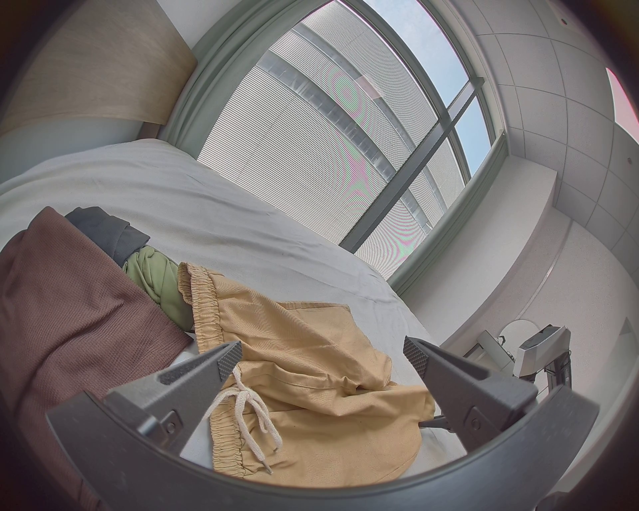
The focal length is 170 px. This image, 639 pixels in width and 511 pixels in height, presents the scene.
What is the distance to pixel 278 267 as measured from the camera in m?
0.478

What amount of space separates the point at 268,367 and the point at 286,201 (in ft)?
3.918

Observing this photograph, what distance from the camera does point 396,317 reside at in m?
0.833

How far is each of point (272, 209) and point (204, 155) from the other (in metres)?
0.574

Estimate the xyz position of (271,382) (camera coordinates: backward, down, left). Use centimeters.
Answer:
(-16.4, 14.2, 5.5)

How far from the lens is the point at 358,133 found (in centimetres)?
111.1

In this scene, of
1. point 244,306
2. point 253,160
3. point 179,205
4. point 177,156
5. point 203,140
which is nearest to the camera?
point 244,306

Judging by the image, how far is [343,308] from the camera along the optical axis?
510 millimetres

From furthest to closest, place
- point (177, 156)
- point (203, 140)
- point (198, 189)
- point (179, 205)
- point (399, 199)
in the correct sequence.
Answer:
point (399, 199) > point (203, 140) > point (177, 156) > point (198, 189) > point (179, 205)

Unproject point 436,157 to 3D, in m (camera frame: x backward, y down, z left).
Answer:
(-1.336, -0.952, -1.131)

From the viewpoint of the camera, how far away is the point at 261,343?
0.599 feet

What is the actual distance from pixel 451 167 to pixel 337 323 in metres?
2.063

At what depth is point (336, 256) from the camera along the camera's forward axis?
41.06 inches

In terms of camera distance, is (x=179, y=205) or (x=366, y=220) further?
(x=366, y=220)

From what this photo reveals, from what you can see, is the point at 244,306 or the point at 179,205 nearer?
the point at 244,306

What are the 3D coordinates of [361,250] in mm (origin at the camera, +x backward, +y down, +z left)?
(-1596, -52, -398)

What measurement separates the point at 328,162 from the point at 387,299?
103.3 centimetres

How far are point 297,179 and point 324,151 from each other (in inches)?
11.05

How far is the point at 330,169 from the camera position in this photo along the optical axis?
1204 millimetres

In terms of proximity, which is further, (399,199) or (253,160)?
(399,199)

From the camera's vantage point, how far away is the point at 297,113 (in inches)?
35.97

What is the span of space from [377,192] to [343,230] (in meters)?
0.465

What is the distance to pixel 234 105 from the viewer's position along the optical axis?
761 millimetres
